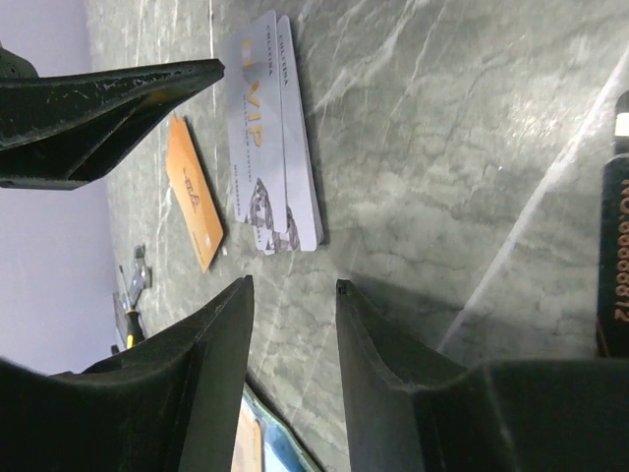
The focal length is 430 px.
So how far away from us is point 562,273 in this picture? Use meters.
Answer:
Roughly 0.088 m
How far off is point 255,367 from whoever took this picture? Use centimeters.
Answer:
Roughly 24.0 cm
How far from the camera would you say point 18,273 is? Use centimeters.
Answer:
Roughly 67.5 cm
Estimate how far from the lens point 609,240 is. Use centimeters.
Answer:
Roughly 7.8 cm
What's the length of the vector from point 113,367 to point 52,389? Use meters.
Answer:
Roughly 0.035 m
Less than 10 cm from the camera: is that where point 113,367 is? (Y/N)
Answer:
Y
